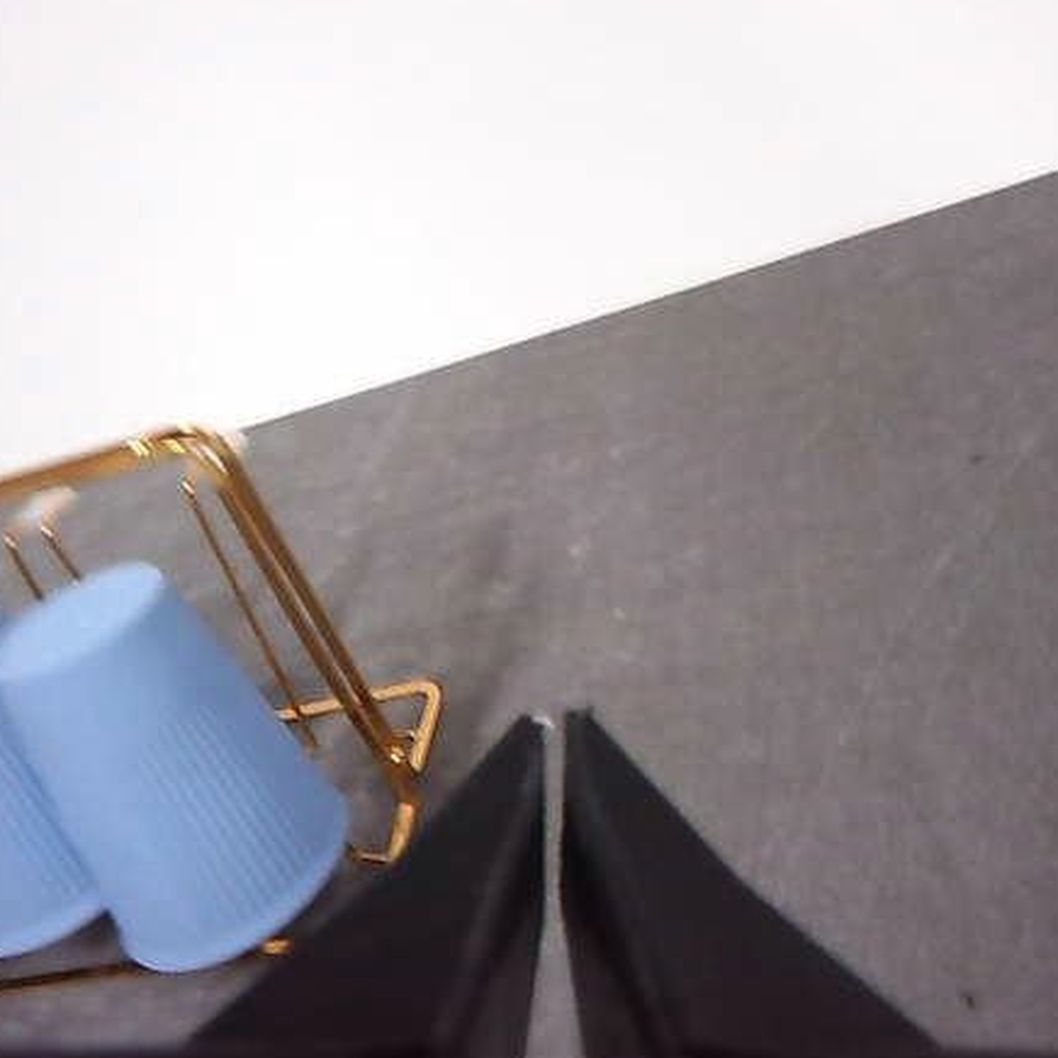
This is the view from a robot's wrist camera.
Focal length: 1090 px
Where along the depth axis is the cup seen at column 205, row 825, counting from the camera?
Roughly 34 cm
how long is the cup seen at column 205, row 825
Roughly 13 cm
